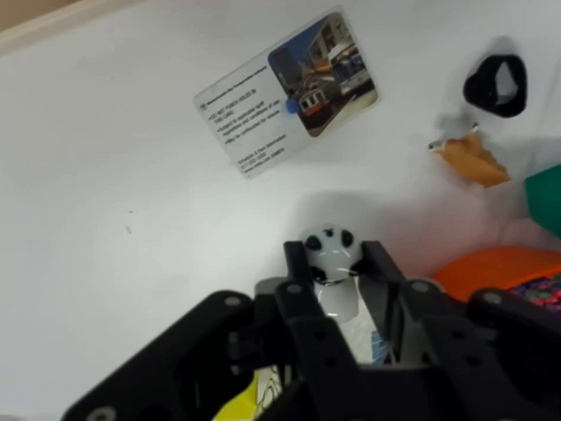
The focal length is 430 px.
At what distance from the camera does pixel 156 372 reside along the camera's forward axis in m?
0.091

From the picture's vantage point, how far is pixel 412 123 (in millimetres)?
238

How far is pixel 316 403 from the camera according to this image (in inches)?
2.98

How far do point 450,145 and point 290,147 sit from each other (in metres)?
0.085

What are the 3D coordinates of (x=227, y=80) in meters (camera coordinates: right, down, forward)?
(-0.027, -0.065, 0.215)

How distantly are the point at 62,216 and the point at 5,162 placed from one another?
0.040 metres

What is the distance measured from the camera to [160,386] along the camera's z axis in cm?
8.8

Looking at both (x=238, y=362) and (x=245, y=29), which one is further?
(x=245, y=29)

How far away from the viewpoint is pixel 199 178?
0.238 metres

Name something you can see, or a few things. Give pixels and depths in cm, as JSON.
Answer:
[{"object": "printed card", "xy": [290, 94], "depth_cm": 22.2}, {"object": "toy panda", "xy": [333, 258], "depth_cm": 16.0}]

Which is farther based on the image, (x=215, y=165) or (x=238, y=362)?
(x=215, y=165)

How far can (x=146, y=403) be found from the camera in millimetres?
83

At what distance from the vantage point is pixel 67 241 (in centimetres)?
24.7

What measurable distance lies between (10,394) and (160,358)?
0.281m

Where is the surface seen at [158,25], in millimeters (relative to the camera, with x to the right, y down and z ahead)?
(-58, -87, 199)

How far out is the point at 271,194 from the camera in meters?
0.248

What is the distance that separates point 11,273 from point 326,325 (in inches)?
9.09

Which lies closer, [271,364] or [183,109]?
[271,364]
